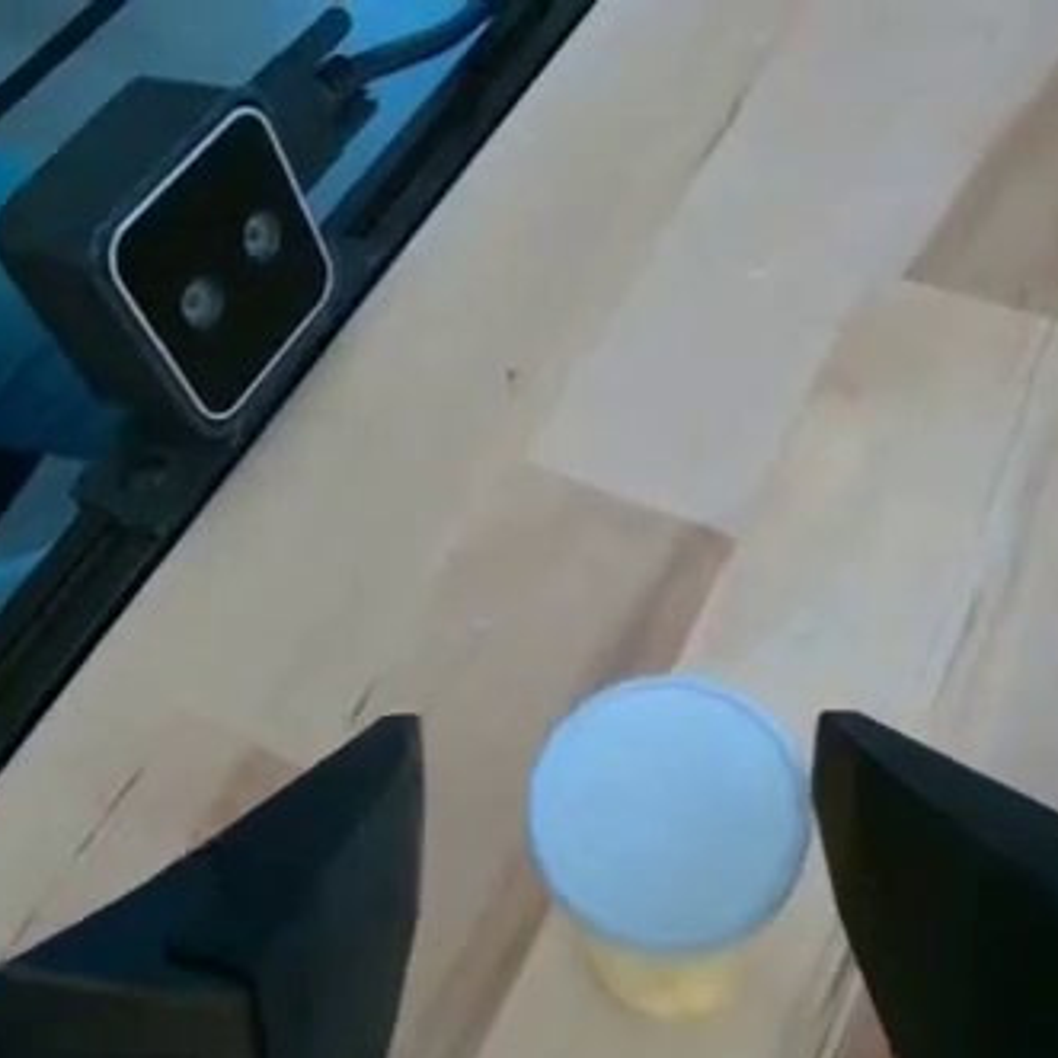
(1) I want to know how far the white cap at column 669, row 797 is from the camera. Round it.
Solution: 4 inches.
